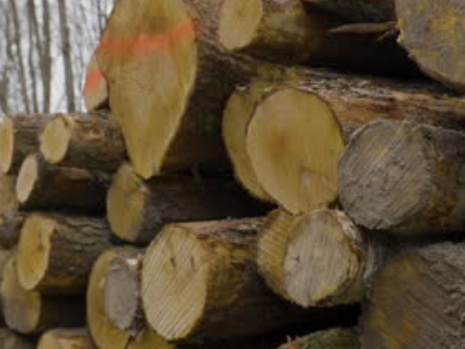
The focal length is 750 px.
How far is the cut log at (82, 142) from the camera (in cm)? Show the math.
Edge pixels: (38, 137), (126, 151)
Physical size ~ 40.5 cm
Apparent size = sqrt((126 - 38)**2 + (151 - 137)**2) = 89 px
Depth = focal length * physical size / apparent size = 750 * 40.5 / 89 = 341.3 cm
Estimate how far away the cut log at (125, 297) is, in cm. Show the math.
Edge pixels: (125, 253), (127, 331)
Physical size ~ 28.3 cm
Apparent size = sqrt((127 - 125)**2 + (331 - 253)**2) = 78 px
Depth = focal length * physical size / apparent size = 750 * 28.3 / 78 = 272.1 cm
